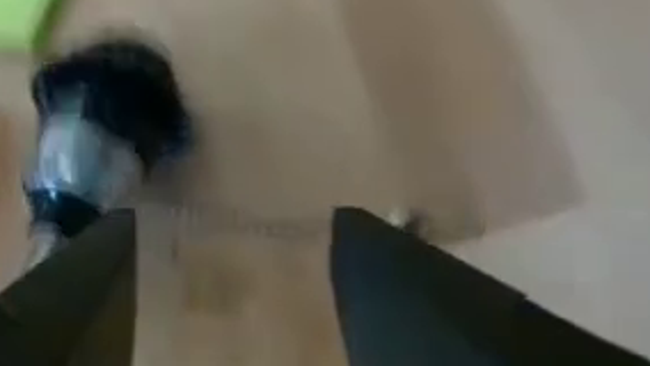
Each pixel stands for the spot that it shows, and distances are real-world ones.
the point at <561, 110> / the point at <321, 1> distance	83 mm
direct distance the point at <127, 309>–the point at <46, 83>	145 mm
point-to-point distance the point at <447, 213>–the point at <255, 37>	89 mm
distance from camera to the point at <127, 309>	91 mm
